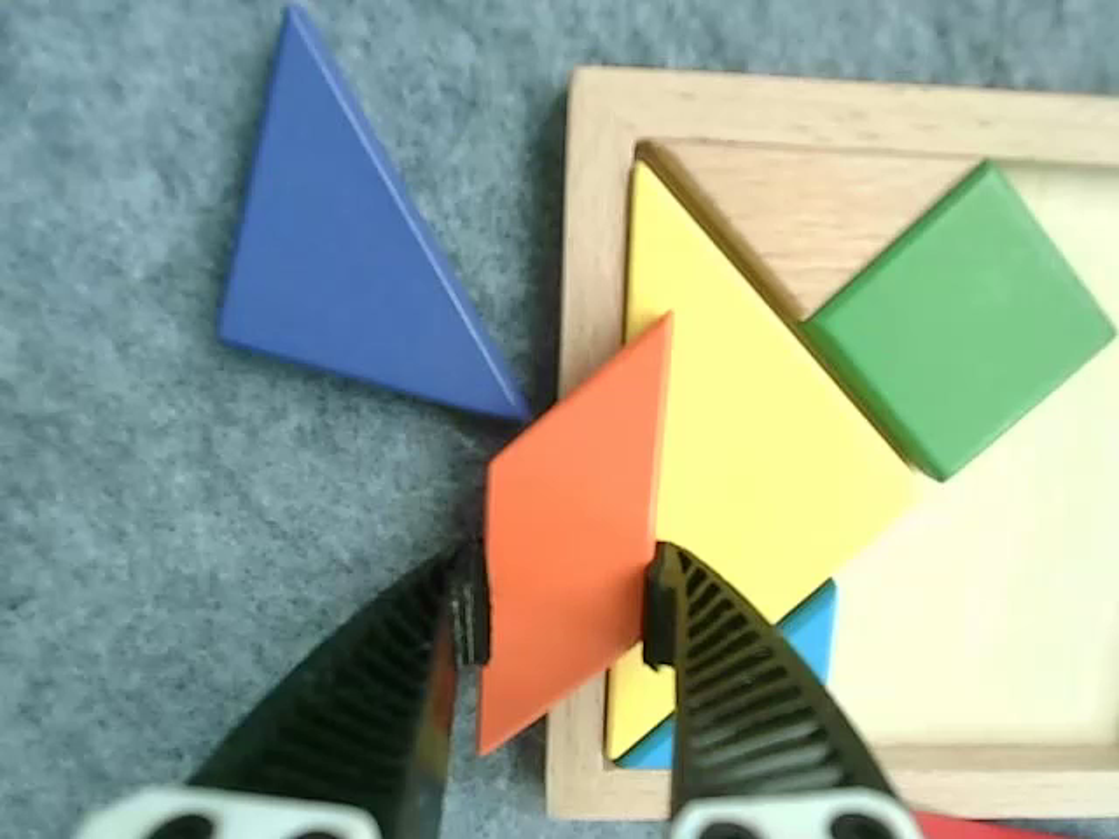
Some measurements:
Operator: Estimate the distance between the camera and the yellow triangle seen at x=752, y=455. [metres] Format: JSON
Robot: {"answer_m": 0.121}
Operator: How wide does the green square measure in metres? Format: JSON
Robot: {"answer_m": 0.037}
